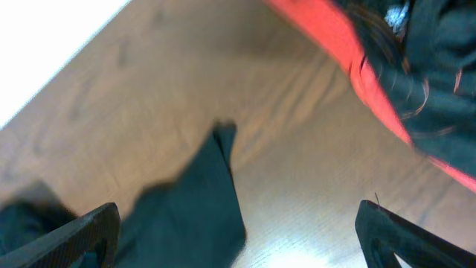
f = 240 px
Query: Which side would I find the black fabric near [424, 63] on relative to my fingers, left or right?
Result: right
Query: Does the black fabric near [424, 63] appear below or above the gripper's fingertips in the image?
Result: above
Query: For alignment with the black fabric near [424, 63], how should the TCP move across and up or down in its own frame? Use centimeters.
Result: 20.2 cm to the right, 3.2 cm up
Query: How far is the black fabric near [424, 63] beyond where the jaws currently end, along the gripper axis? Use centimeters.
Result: 19.5 cm
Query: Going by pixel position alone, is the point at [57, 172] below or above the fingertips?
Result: above
